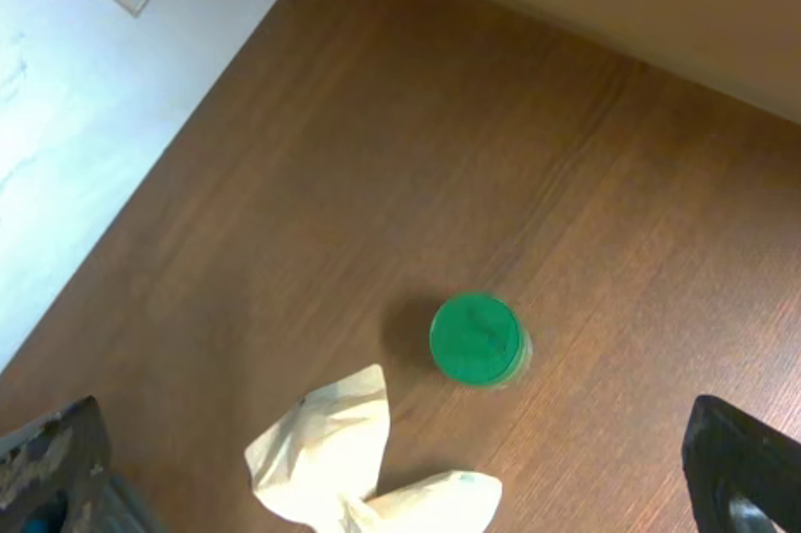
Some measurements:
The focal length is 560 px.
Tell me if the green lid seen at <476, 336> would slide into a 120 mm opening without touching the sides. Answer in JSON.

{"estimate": true}

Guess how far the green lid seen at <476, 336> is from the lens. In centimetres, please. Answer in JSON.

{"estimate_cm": 40.0}

